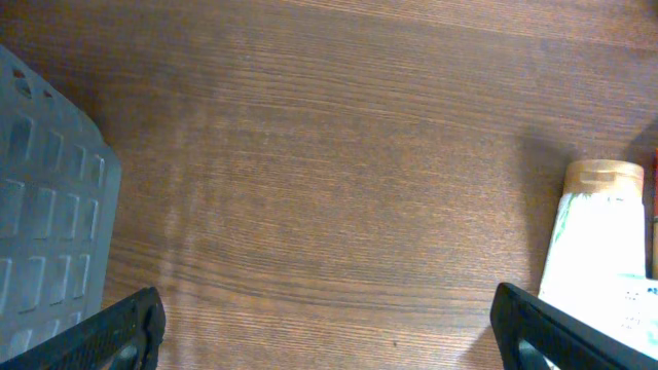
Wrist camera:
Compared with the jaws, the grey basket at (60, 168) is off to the left.
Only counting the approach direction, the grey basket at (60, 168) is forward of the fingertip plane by 4 inches.
